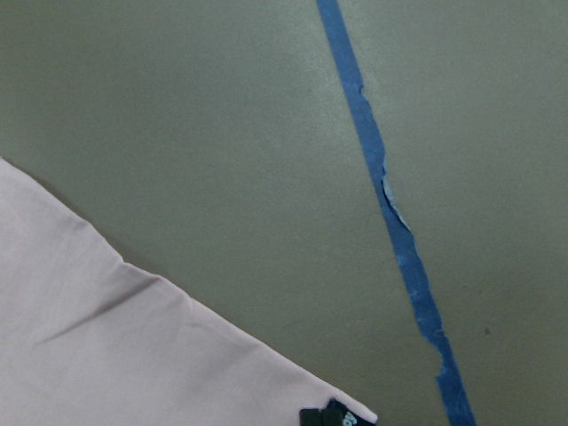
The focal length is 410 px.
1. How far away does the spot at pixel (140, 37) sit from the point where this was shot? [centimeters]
21.5 centimeters
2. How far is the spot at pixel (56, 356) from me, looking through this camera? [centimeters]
18.9 centimeters
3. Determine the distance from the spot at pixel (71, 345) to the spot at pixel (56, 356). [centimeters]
0.9 centimeters
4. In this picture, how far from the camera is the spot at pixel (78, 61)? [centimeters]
21.7 centimeters
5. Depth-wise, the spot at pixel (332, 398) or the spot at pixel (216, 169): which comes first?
The spot at pixel (332, 398)
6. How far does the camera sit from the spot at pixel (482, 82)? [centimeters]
18.8 centimeters
